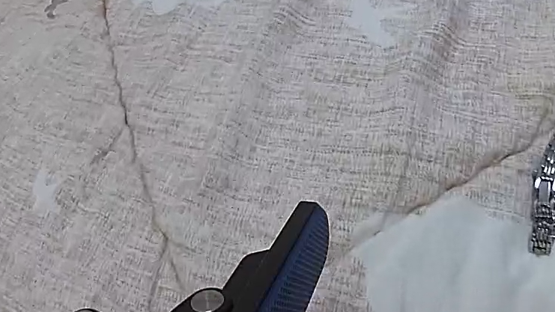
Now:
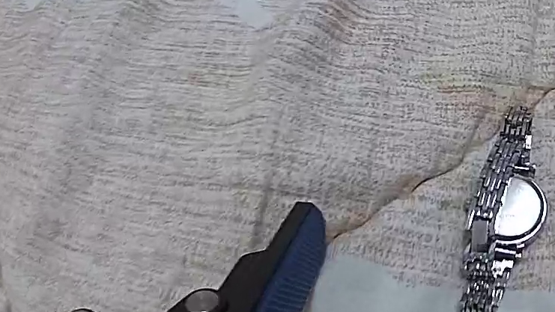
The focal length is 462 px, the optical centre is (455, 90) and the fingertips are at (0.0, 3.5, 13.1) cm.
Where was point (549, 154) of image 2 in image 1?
out of view
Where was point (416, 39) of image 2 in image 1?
[499, 61]
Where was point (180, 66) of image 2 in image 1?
[325, 70]
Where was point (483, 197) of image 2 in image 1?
[546, 168]
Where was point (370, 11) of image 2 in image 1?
[465, 40]
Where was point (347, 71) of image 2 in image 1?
[453, 81]
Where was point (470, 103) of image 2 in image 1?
[537, 106]
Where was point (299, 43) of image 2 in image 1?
[421, 59]
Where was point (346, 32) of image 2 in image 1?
[450, 54]
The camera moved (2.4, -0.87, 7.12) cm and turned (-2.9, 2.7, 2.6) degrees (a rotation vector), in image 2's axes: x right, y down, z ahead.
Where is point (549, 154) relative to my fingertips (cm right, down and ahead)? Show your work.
Same point in image 1: out of view, so can't triangulate
Depth by eye ≈ 14.1 cm
Right of the camera = (x - centre x) · depth / focal length = (549 - 455) · 14.1 / 462 = 2.9 cm
Down from the camera = (y - centre y) · depth / focal length = (154 - 90) · 14.1 / 462 = 2.0 cm
Offset = (right, down, depth) - fingertips = (2.9, 2.0, 14.1) - (0.0, 3.5, 13.1) = (2.9, -1.5, 1.0) cm
Between the fingers? maybe
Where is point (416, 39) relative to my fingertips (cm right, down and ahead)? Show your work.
Same point in image 1: (499, 61)
Lens distortion: small
Without the rotation = (499, 61) rotated by (2.9, -2.7, -2.6) degrees = (475, 36)
Parallax in x = 475 - 416 = 59 px
Pixels from centre = 475 - 455 = 20 px
Depth = (focal length · move right - pixels from centre · move ahead) / parallax = (462 · 2.4 - 20 · 7.12) / 59 = (1108.8 - 142.4) / 59 = 966.4 / 59 = 16.4 cm
Right of the camera = (x - centre x) · depth / focal length = (416 - 455) · 16.4 / 462 = -1.4 cm
Down from the camera = (y - centre y) · depth / focal length = (39 - 90) · 16.4 / 462 = -1.8 cm
Offset = (right, down, depth) - fingertips = (-1.4, -1.8, 16.4) - (0.0, 3.5, 13.1) = (-1.4, -5.3, 3.3) cm
Between the fingers? no
